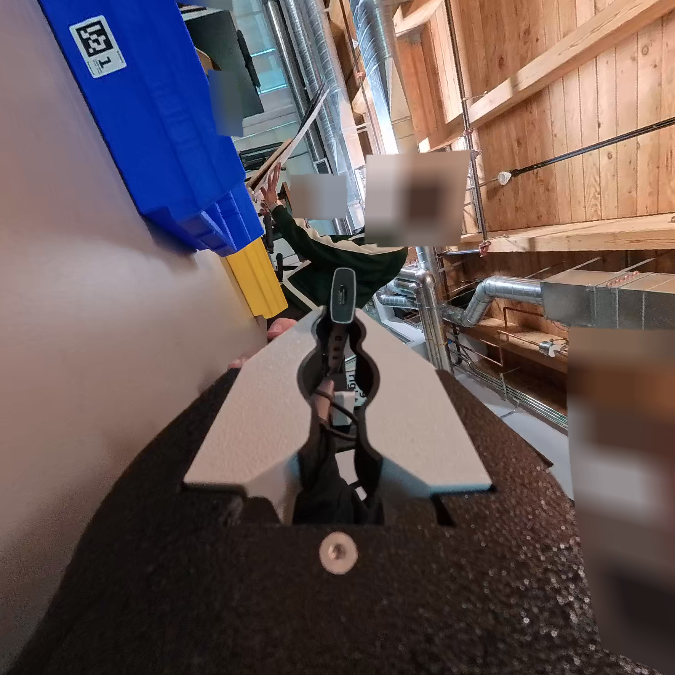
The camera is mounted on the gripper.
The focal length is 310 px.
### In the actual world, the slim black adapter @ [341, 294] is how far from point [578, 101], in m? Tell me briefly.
About 3.41 meters apart.

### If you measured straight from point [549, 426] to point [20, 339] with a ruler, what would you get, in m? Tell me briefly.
approx 4.12 meters

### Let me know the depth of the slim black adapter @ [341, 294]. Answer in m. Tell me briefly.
Somewhere near 0.12 meters.

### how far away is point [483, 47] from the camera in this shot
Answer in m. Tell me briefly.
Close to 2.97 meters.

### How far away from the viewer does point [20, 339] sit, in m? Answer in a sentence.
The camera is 0.11 meters from point [20, 339].

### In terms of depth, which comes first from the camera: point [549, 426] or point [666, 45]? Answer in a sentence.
The closer one is point [666, 45].

